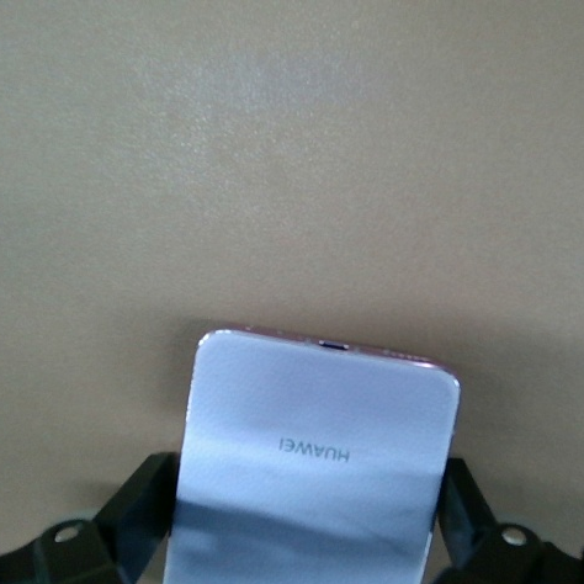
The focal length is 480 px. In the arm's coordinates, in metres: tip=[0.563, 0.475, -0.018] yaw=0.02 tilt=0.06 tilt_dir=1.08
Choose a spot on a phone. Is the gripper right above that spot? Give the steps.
Phone: at (318, 440)
Spot straight below the gripper: (310, 471)
Offset right in the picture ~ 0.003 m
Offset up in the picture ~ 0.023 m
Picture right, in the arm's axes = (cos(yaw), sin(yaw)) = (cos(0.02), sin(0.02)) = (1.000, 0.020)
Picture up, in the arm's axes = (-sin(yaw), cos(yaw)) = (-0.020, 1.000)
Move = offset right * picture right + offset up * picture up = 0.003 * (1.000, 0.020) + 0.023 * (-0.020, 1.000) = (0.003, 0.023) m
New position = tip + move = (0.563, 0.475) + (0.003, 0.023) = (0.566, 0.498) m
Length of the move = sqrt(0.003**2 + 0.023**2) = 0.023 m
Lined up (within 0.02 m)? 0.023 >= 0.02, so no
